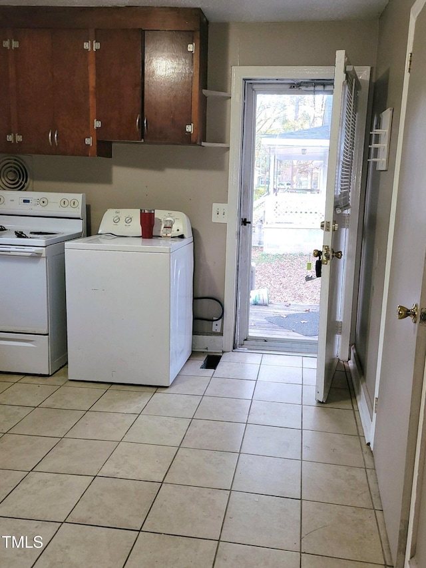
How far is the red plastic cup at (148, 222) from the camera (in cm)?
355.3
